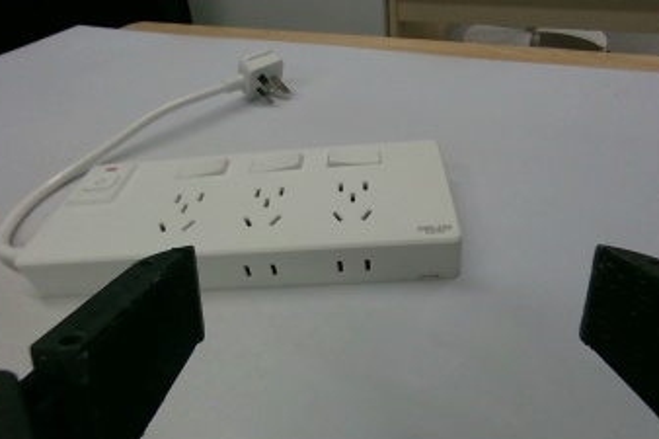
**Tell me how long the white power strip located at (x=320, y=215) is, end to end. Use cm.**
20.6 centimetres

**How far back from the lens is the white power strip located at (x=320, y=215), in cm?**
20.3 centimetres

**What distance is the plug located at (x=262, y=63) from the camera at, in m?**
0.345 metres

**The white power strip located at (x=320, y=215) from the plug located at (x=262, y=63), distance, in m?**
0.201 metres

